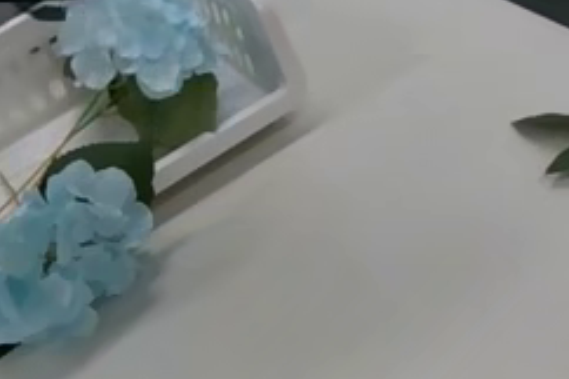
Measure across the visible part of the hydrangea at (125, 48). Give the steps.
True size ≈ 12.2 cm
Endpoints: (71, 66), (206, 24)
Size in the image = sqrt((206 - 71)^2 + (66 - 24)^2) = 141 px
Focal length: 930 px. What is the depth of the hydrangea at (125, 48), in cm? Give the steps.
Depth = focal length * true size / size in the image = 930 * 12.2 / 141 = 80.5 cm
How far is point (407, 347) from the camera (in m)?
0.636
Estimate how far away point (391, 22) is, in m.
0.938
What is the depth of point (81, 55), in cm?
79.1
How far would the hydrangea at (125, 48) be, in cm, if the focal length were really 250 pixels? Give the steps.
Depth = focal length * true size / size in the image = 250 * 12.2 / 141 = 21.6 cm
